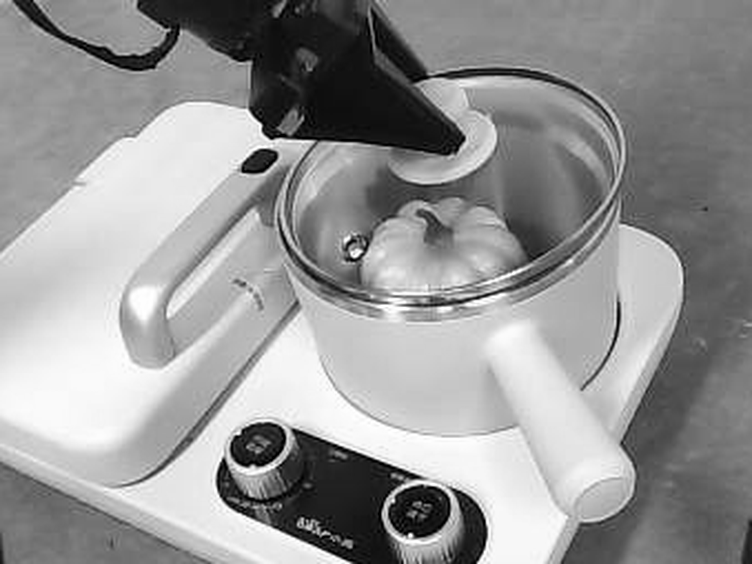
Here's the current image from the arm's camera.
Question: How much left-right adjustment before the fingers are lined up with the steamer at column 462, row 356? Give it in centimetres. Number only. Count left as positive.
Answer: -3.9

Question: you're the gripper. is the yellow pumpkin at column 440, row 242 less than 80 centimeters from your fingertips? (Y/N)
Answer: Y

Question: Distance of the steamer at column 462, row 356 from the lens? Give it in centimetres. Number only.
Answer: 42.2

